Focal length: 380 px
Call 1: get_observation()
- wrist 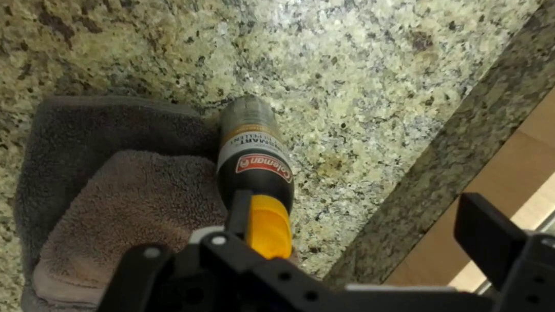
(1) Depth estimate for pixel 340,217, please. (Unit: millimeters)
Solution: Roughly 431 millimetres.
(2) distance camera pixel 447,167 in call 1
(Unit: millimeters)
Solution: 366 millimetres, roughly.
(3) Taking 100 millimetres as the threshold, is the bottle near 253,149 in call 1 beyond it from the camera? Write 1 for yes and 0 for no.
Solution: 1
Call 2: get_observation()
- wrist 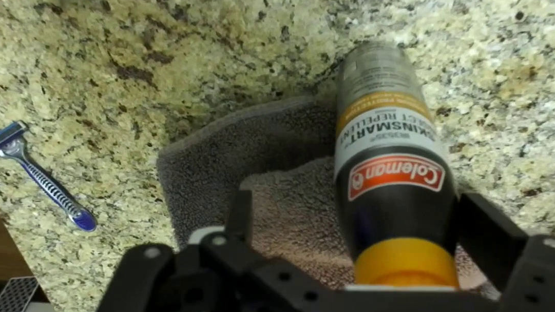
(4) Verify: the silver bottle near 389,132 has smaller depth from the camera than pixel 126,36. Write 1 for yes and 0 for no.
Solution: 1
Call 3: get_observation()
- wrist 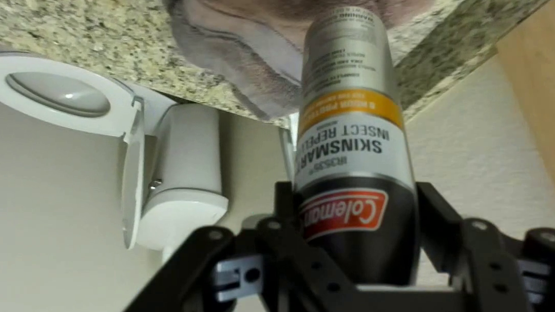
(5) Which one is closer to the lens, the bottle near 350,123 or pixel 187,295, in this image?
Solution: pixel 187,295
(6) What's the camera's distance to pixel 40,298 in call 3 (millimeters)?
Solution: Pixel 40,298 in call 3 sits about 1175 millimetres away.
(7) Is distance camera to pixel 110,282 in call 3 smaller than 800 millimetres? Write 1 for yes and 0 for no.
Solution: 0
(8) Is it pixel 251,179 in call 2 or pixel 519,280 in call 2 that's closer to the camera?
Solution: Pixel 519,280 in call 2 is closer.
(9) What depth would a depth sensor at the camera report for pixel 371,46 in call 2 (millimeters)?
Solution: The depth is 252 millimetres.
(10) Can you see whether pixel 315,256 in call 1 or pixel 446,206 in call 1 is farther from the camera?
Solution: It's pixel 315,256 in call 1.
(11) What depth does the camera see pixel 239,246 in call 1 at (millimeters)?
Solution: Depth: 113 millimetres.
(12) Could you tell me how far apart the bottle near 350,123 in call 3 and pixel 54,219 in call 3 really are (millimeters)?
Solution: Estimated: 1419 millimetres.
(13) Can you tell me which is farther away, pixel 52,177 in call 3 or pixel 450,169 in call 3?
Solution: I think pixel 52,177 in call 3.
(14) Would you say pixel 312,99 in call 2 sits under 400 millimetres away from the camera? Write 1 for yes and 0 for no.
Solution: 1
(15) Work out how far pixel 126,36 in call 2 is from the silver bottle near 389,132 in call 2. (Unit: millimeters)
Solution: Roughly 204 millimetres in a straight line.
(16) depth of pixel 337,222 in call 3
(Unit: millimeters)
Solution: It's roughly 133 millimetres from the lens.
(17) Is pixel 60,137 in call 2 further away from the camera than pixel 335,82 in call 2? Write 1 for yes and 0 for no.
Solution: 1
